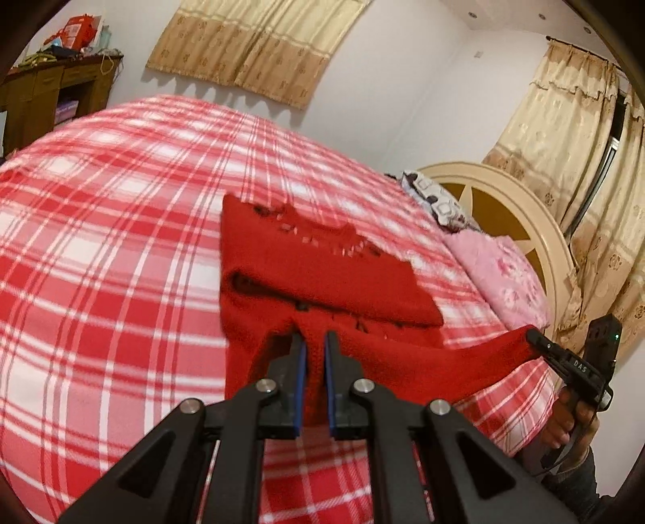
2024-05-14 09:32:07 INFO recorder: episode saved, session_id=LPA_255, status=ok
The pink floral pillow at pixel x=500, y=274 and the red knitted garment at pixel x=323, y=274: distance? Use mm. Leave out the unit.
795
Find out if the red knitted garment at pixel x=323, y=274 is farther than 790 mm from the camera
no
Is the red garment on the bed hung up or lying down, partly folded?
It is lying on the bed, partly folded.
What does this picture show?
A black two-jawed gripper is in front of a red garment on a plaid-covered bed, while a hand holding another black gripper pulls at one sleeve, with pillows, curtains and a desk around the room.
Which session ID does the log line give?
The session ID is LPA_255.
Let me know the depth of the bed at pixel x=121, y=242. Use mm. Leave out the unit.
217
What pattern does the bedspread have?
Red and white plaid
